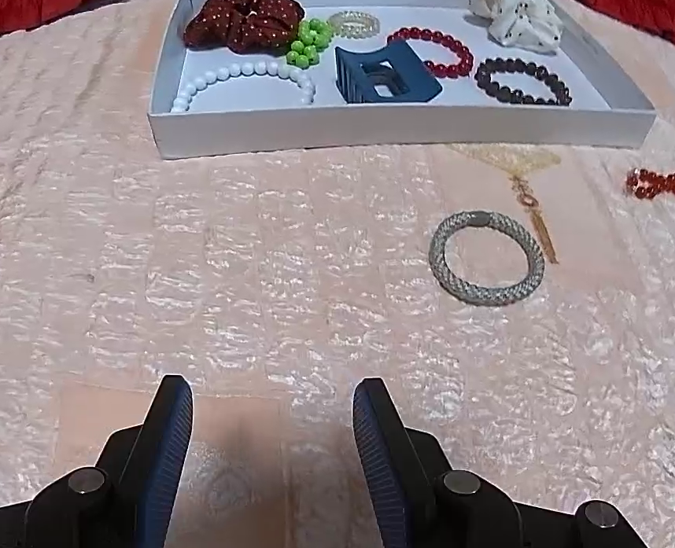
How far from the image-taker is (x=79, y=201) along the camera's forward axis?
0.24 meters

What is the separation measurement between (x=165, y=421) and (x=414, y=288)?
0.483 ft

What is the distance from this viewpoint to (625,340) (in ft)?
0.68

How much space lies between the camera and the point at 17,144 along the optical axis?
27.5 cm

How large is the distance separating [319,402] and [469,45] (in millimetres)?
313

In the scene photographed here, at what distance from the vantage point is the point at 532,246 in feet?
0.78

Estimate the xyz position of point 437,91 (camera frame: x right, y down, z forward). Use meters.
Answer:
(0.060, -0.104, 0.261)

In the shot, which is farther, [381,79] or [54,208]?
[381,79]

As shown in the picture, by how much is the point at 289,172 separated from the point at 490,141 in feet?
0.41

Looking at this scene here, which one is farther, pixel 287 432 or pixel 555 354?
pixel 555 354

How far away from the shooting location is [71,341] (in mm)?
193

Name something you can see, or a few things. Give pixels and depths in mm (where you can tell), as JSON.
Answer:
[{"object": "silver bangle", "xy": [487, 256]}, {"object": "white tray", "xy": [403, 129], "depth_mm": 268}]

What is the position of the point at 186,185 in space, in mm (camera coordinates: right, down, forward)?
(-81, -48, 252)

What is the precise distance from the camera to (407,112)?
0.26 m

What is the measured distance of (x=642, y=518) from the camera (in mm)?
157

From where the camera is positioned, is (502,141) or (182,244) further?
(502,141)

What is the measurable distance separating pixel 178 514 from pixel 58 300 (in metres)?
0.12

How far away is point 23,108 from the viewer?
0.988ft
